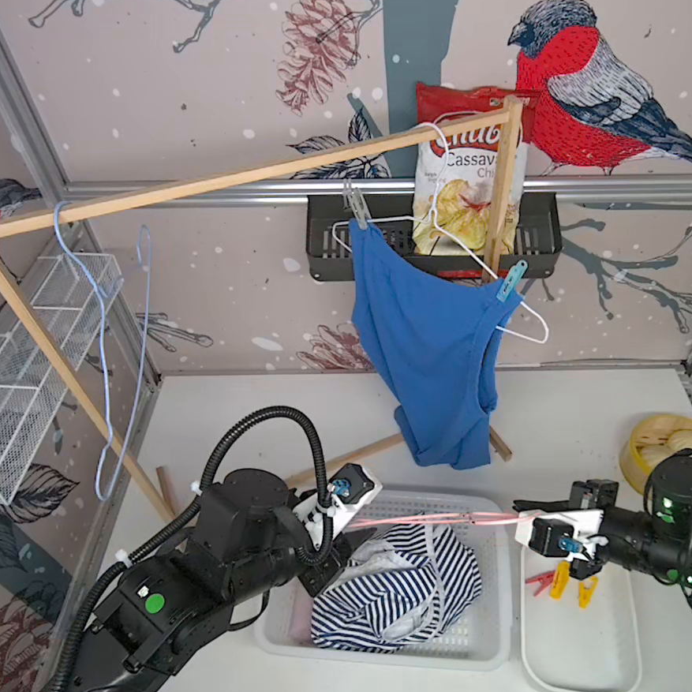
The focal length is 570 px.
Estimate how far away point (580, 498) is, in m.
0.587
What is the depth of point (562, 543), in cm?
52.5
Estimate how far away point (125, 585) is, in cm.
46.4
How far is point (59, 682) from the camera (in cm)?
42.9
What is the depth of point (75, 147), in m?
0.905
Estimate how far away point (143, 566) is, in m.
0.475
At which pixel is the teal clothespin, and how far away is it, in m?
(512, 278), 0.708 m
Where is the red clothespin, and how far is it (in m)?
(543, 581), 0.918 m
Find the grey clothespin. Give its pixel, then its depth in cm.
(363, 215), 81.7 cm
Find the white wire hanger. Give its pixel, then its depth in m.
(335, 224), 0.878 m
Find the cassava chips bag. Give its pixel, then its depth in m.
(457, 181), 0.871 m
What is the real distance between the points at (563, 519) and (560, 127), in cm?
67.6
